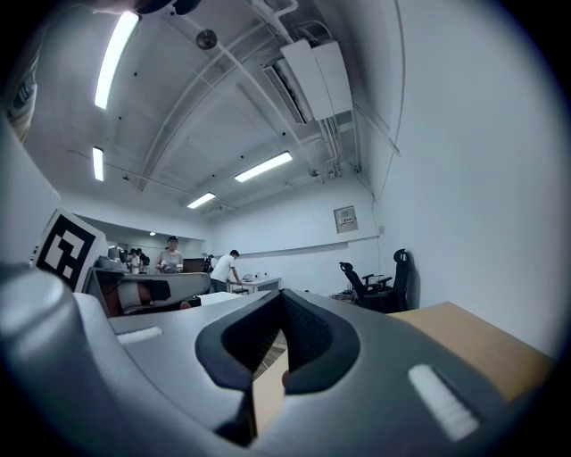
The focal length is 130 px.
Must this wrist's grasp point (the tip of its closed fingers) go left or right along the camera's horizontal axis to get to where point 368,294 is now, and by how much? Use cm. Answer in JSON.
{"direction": "right", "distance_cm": 123.9}

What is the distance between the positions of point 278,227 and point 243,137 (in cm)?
225.5

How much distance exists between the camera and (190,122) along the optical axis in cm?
156.1

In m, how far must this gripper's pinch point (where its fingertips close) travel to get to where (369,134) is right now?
2.31

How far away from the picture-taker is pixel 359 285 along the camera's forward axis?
1.77m

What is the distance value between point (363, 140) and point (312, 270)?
281.5 cm

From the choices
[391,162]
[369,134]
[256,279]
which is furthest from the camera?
[256,279]

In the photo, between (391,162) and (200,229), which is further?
(200,229)

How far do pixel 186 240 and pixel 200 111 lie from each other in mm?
5076

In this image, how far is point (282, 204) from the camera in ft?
11.95

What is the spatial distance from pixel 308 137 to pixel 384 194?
1577mm

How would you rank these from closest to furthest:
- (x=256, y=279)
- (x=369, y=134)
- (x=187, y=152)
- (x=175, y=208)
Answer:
(x=369, y=134) < (x=187, y=152) < (x=256, y=279) < (x=175, y=208)

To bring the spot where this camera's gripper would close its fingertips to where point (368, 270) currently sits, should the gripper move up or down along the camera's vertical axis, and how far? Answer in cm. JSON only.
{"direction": "down", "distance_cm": 85.2}

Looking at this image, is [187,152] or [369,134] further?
[187,152]

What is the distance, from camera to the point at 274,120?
1897 mm

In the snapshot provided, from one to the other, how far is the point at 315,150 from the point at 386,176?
1.52 m

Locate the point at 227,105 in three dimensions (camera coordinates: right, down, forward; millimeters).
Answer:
(-852, -1768, 1524)

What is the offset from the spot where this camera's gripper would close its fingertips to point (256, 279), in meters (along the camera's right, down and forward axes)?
(-0.696, 1.304, 3.089)

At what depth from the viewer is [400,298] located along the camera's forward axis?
1.08 m

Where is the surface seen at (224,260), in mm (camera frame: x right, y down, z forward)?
(-1350, 781, 2833)

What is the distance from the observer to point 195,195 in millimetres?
3467

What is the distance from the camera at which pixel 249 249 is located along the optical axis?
3957mm

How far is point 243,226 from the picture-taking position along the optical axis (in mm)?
4220

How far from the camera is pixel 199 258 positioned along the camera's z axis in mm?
4945

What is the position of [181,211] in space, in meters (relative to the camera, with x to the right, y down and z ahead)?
(-3.640, -0.502, 4.096)

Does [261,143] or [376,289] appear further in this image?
[261,143]

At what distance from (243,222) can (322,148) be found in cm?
311.5
